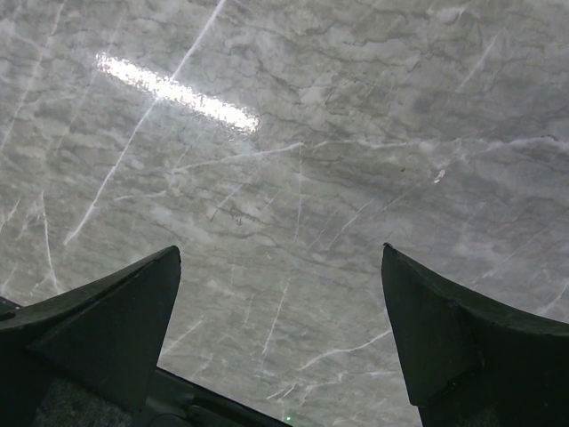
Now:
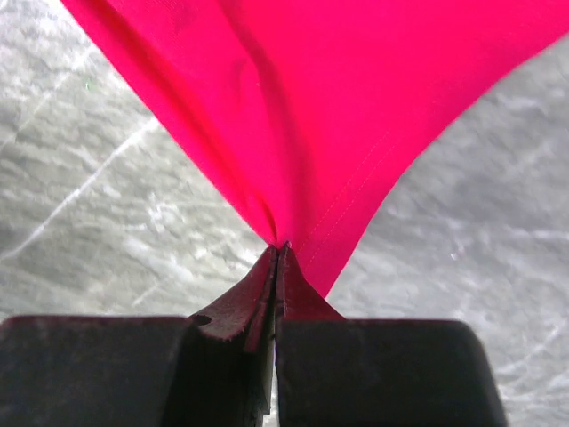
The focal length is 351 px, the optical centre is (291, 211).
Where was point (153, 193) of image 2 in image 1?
[167, 160]
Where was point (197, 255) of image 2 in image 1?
[209, 214]
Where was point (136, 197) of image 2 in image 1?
[155, 166]
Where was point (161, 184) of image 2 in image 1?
[172, 151]
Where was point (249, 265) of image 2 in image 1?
[254, 218]
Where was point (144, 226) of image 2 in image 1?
[164, 192]
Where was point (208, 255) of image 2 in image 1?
[218, 213]
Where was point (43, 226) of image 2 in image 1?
[93, 204]
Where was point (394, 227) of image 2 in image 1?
[370, 159]
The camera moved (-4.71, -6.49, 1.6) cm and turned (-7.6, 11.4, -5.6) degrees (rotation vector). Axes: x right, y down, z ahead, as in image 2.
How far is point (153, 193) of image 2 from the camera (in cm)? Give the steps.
Same point in image 1: (167, 160)
Lens distortion: small
With the camera's turn undone = (167, 160) rotated by (7.6, -11.4, 5.6) degrees = (84, 86)
Parallax in y = 86 − 193 = -107 px
Pixels from centre = 86 − 211 = -125 px
Depth = (focal length × move down − pixels from centre × move ahead) / parallax = (351 × (-6.49) − (-125) × 1.6) / (-107) = (-2277.99 − (-200)) / (-107) = -2077.99 / (-107) = 19.4 cm
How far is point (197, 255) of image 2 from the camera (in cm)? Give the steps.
Same point in image 1: (209, 214)
Lens distortion: small
With the camera's turn undone = (209, 214) rotated by (7.6, -11.4, 5.6) degrees = (132, 153)
Parallax in y = 153 − 255 = -102 px
Pixels from centre = 153 − 211 = -58 px
Depth = (focal length × move down − pixels from centre × move ahead) / parallax = (351 × (-6.49) − (-58) × 1.6) / (-102) = (-2277.99 − (-92.8)) / (-102) = -2185.19 / (-102) = 21.4 cm
